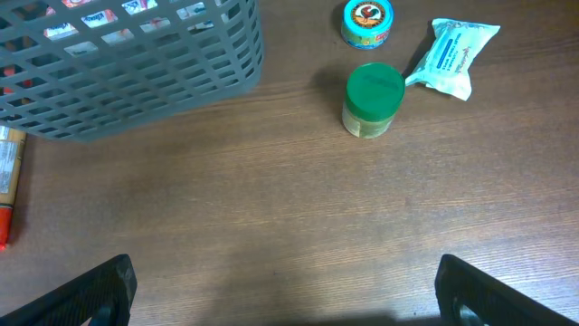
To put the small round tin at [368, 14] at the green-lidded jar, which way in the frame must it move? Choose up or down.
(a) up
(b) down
(b) down
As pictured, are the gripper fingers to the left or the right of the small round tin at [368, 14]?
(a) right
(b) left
(b) left
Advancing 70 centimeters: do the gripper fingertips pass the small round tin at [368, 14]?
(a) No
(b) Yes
(b) Yes
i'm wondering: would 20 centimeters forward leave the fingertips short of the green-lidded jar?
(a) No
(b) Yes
(b) Yes
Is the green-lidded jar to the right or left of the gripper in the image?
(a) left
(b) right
(b) right
